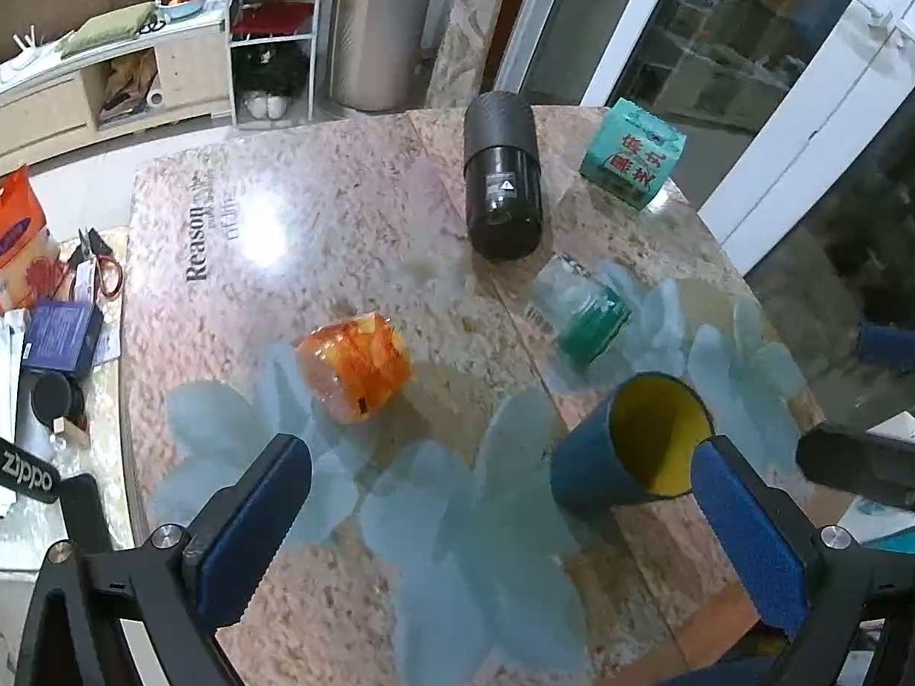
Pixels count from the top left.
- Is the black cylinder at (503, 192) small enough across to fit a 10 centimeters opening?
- Yes.
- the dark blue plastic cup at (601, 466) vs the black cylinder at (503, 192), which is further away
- The black cylinder.
